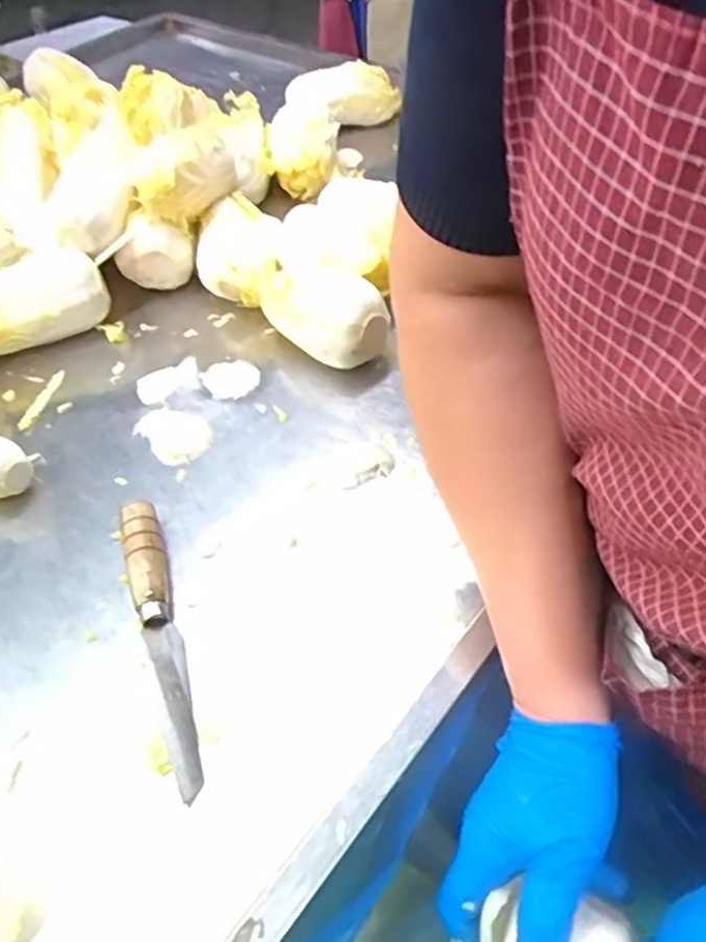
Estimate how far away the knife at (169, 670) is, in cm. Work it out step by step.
Edges: (136, 500), (190, 804)
Actual size parallel to the image plane: about 19.6 cm
Size in pixels = sqrt((190 - 136)^2 + (804 - 500)^2) = 309 px
Focal length: about 680 px
Distance = focal length * actual size / size in pixels = 680 * 19.6 / 309 = 43.1 cm
